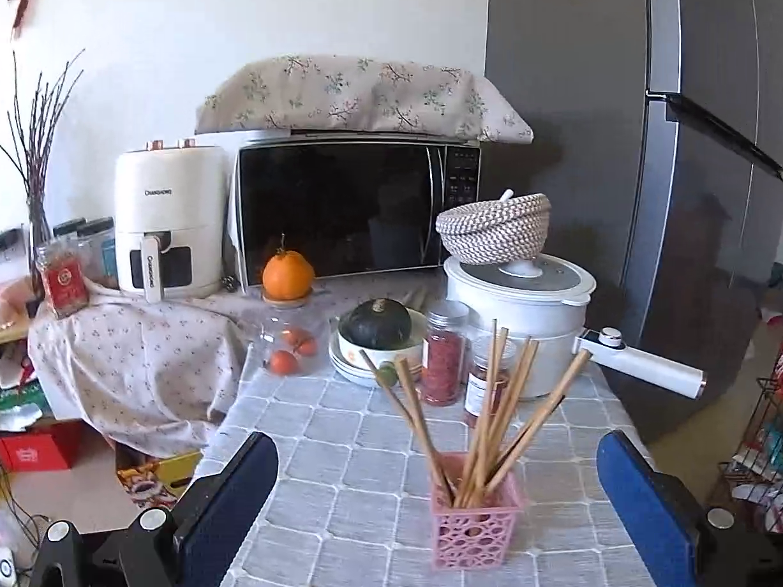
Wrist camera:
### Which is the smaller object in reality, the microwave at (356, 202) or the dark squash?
dark squash

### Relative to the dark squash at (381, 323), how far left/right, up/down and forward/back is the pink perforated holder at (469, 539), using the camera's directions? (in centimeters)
right 11.5, down 19.2, back 28.8

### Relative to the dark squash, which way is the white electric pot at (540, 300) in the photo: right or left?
right

